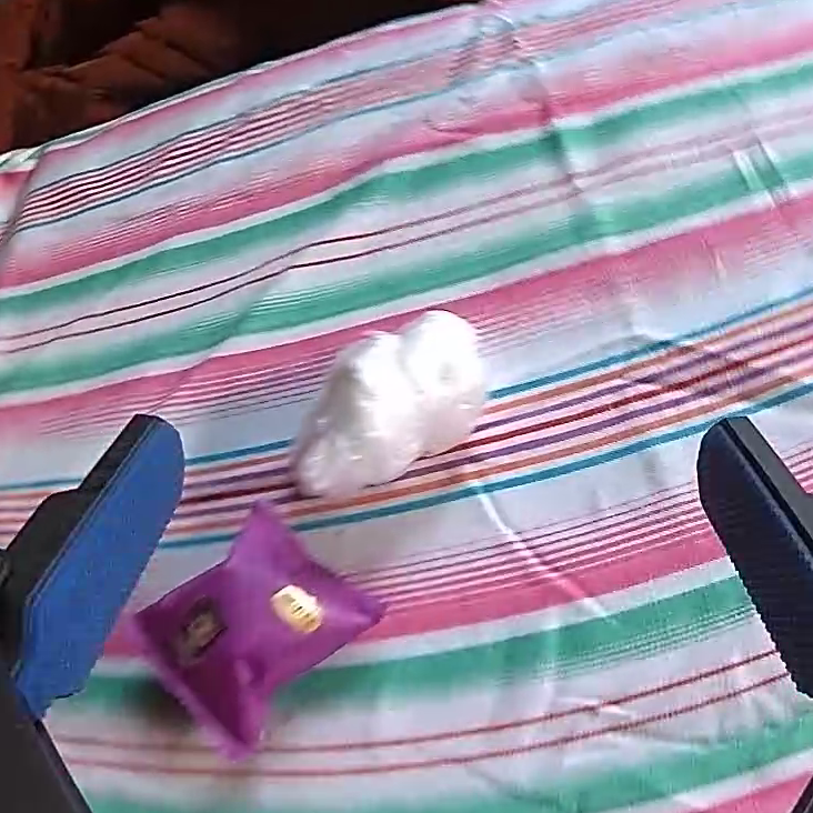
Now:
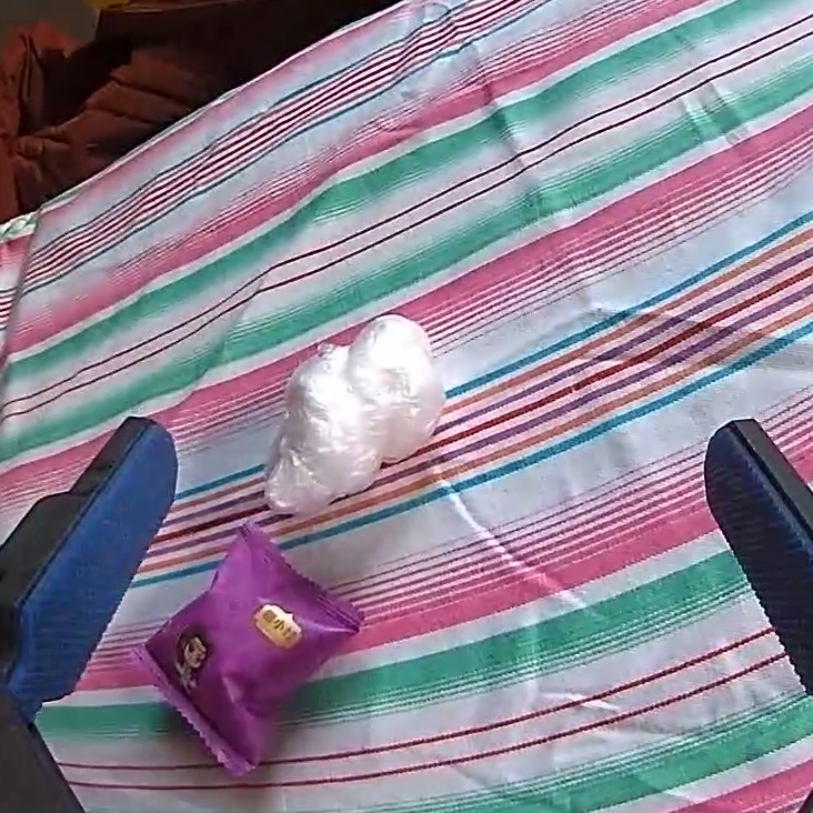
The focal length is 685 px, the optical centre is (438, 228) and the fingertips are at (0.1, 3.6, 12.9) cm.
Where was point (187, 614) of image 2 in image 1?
[193, 589]
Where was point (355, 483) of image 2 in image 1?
[392, 472]
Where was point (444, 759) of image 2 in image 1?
[453, 756]
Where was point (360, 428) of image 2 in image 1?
[408, 418]
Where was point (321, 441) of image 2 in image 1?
[369, 426]
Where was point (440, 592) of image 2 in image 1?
[462, 589]
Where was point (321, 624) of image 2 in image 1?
[341, 612]
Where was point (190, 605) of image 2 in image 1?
[196, 580]
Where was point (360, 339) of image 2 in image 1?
[410, 330]
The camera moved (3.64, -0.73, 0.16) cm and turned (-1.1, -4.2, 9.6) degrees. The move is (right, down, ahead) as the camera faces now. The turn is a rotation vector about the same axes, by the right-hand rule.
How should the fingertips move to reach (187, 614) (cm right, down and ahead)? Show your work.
Match in image 1: (193, 589)
Lens distortion: too large to triangulate
Depth by eye ≈ 17.1 cm
Right of the camera ≈ -7.5 cm
Down from the camera ≈ 11.6 cm
From the fingertips = (right, down, depth) − fingertips = (-7.5, 11.6, 17.1) − (0.1, 3.6, 12.9) = (-7.6, 8.0, 4.2) cm
Between the fingers? no
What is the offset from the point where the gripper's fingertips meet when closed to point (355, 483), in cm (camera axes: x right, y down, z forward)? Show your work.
Match in image 1: (392, 472)
Lens distortion: small
With the camera's turn undone = (392, 472) rotated by (1.1, 4.2, -9.6) degrees = (482, 457)
Shift in x = 482 − 355 = 127 px
Pixels from centre = 482 − 438 = 44 px
Depth = (focal length × move right − pixels from centre × move ahead) / shift = (685 × 3.64 − 44 × 0.16) / 127 = (2493.4 − 7.04) / 127 = 2486.36 / 127 = 19.6 cm
Right of the camera ≈ -2.5 cm
Down from the camera ≈ 7.7 cm
From the fingertips = (right, down, depth) − fingertips = (-2.5, 7.7, 19.6) − (0.1, 3.6, 12.9) = (-2.6, 4.1, 6.7) cm
Between the fingers? no
